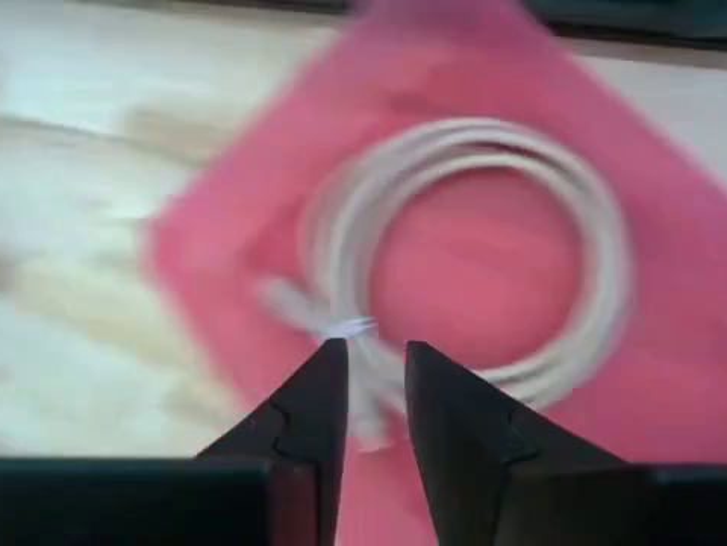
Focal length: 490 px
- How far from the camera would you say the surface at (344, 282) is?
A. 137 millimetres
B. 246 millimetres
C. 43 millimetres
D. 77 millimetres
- B.
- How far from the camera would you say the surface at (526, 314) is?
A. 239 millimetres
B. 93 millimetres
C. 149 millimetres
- A.
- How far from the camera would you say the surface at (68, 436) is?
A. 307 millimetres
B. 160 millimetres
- A.
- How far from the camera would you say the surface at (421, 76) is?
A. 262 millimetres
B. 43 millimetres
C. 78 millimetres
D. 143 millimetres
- A.
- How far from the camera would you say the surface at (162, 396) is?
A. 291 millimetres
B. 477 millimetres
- A.
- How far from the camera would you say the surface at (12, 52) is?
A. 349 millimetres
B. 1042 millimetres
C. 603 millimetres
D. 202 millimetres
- A.
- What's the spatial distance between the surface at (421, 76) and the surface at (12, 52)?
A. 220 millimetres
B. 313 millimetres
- B.
